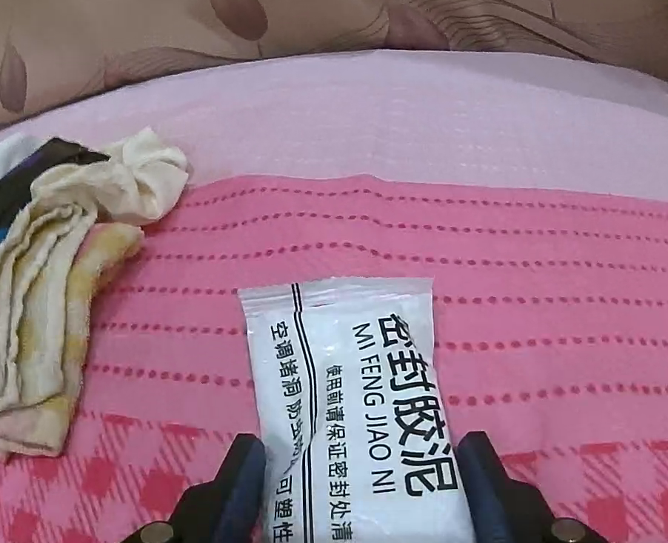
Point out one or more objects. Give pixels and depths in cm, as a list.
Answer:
- white sealing-putty packet (363, 463): 9.6 cm

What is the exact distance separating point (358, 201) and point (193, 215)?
0.075 metres

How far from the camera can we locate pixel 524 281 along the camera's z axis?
0.162m

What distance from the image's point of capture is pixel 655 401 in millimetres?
119

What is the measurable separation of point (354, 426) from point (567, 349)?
0.272 feet

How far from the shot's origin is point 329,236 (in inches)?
7.26

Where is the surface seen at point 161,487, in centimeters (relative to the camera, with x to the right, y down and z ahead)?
(-5.2, 6.2, 11.8)

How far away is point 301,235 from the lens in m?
0.186

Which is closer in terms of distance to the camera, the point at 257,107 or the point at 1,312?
the point at 1,312

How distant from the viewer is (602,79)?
0.302m

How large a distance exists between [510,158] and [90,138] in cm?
31.3

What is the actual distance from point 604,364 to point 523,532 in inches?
3.51

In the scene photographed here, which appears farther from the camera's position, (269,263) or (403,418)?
(269,263)

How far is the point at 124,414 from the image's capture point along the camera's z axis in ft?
0.445

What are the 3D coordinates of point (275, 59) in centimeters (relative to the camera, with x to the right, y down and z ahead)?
(-5.3, -18.7, 37.2)

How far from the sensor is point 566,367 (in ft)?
0.439

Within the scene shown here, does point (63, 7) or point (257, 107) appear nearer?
point (257, 107)

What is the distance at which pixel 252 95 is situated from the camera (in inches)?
12.52
